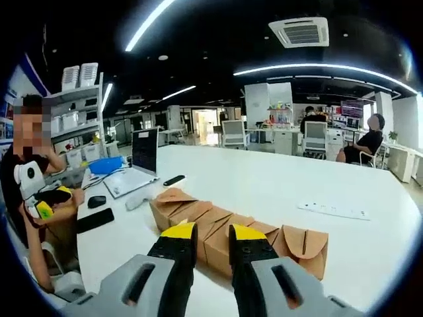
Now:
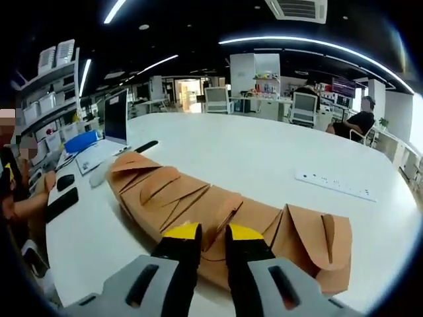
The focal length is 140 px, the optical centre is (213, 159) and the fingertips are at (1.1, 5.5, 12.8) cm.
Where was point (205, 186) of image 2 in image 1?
[230, 214]
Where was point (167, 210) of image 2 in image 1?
[206, 229]
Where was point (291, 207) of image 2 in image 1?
[286, 226]
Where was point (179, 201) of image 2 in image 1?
[213, 223]
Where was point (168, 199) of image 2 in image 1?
[206, 222]
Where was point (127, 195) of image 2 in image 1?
[173, 219]
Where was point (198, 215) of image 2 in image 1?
[226, 231]
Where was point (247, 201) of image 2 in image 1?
[257, 222]
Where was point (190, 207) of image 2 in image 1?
[220, 227]
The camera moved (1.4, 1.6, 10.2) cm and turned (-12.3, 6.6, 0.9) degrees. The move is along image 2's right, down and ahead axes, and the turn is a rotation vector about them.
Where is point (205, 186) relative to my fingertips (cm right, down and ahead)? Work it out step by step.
In image 1: (230, 214)
Lens distortion: small
With the camera's turn undone = (230, 214) rotated by (12.3, -6.6, -0.9) degrees = (214, 181)
Disparity in x = 214 − 205 = 9 px, too small to triangulate
Depth ≈ 18.0 cm
Right of the camera = (x − centre x) × depth / focal length = (205 − 213) × 18.0 / 140 = -1.0 cm
Down from the camera = (y − centre y) × depth / focal length = (186 − 159) × 18.0 / 140 = 3.5 cm
Offset = (right, down, depth) − fingertips = (-1.0, 3.5, 18.0) − (1.1, 5.5, 12.8) = (-2.1, -2.0, 5.2) cm
If I closed now, would that point be between the fingertips? no
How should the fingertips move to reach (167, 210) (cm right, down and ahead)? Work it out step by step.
In image 1: (206, 229)
Lens distortion: too large to triangulate
Depth ≈ 14.3 cm
Right of the camera ≈ -5.2 cm
Down from the camera ≈ 5.7 cm
Offset = (right, down, depth) − fingertips = (-5.2, 5.7, 14.3) − (1.1, 5.5, 12.8) = (-6.3, 0.2, 1.5) cm
If I closed now, would that point be between the fingertips? no
